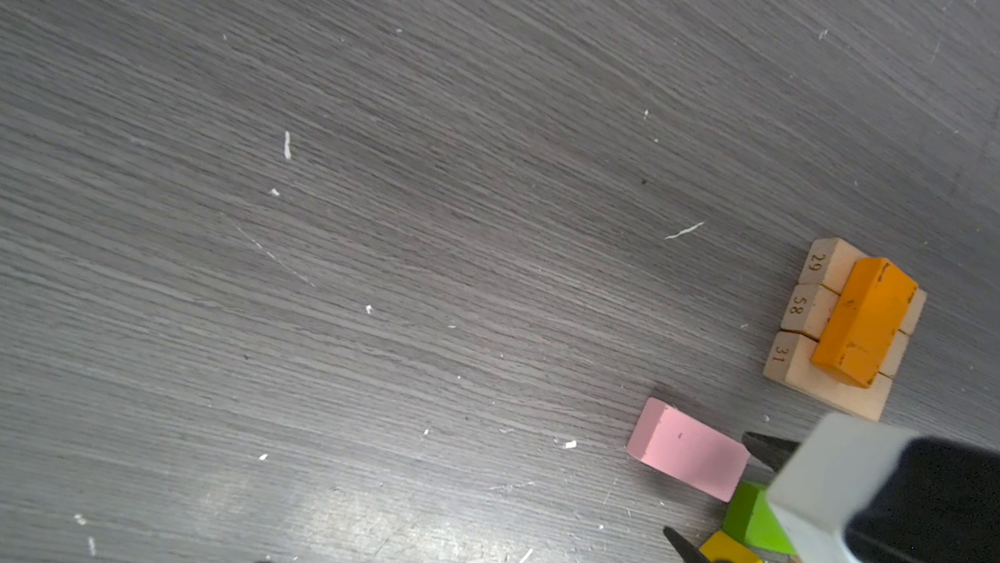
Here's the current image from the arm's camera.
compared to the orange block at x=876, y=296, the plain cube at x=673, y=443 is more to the left in this shot.
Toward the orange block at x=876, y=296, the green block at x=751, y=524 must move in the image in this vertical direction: up.
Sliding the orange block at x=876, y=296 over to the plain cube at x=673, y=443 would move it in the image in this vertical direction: down.
